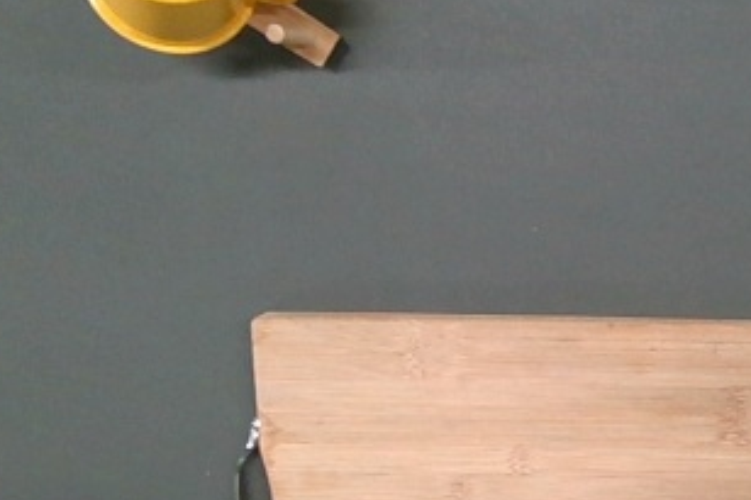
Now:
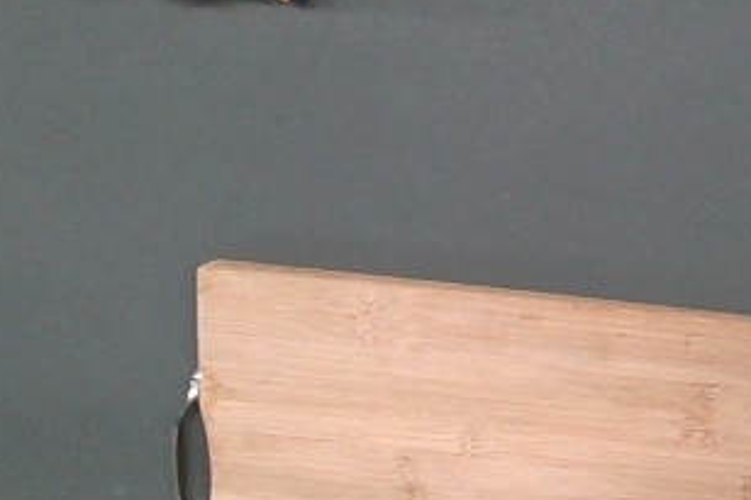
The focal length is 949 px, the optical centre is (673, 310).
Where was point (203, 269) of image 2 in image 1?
[257, 321]
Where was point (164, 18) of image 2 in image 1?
[207, 91]
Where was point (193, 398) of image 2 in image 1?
[253, 445]
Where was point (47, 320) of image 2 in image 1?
[109, 383]
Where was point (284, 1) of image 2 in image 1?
[318, 66]
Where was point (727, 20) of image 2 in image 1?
[728, 51]
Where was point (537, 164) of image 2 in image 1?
[563, 197]
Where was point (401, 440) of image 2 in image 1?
[453, 466]
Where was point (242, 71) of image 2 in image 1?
[282, 135]
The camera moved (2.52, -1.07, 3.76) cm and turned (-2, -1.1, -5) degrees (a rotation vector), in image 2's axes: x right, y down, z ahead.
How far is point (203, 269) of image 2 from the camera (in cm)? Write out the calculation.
Same point in image 1: (257, 321)
Lens distortion: small
Without the rotation = (257, 321) rotated by (2, 1.1, 5) degrees = (280, 253)
Disparity in x = 280 - 203 = 77 px
Pixels from centre = 280 - 673 = -393 px
Depth = (focal length · move right - pixels from centre · move ahead) / disparity = (949 · 2.52 - (-393) · 3.76) / 77 = (2391.48 - (-1477.68)) / 77 = 3869.16 / 77 = 50.2 cm
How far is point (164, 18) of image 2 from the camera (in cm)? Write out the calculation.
Same point in image 1: (207, 91)
Lens distortion: small
Without the rotation = (207, 91) rotated by (2, 1.1, 5) degrees = (247, 19)
Disparity in x = 247 - 164 = 83 px
Pixels from centre = 247 - 673 = -426 px
Depth = (focal length · move right - pixels from centre · move ahead) / disparity = (949 · 2.52 - (-426) · 3.76) / 83 = (2391.48 - (-1601.76)) / 83 = 3993.24 / 83 = 48.1 cm
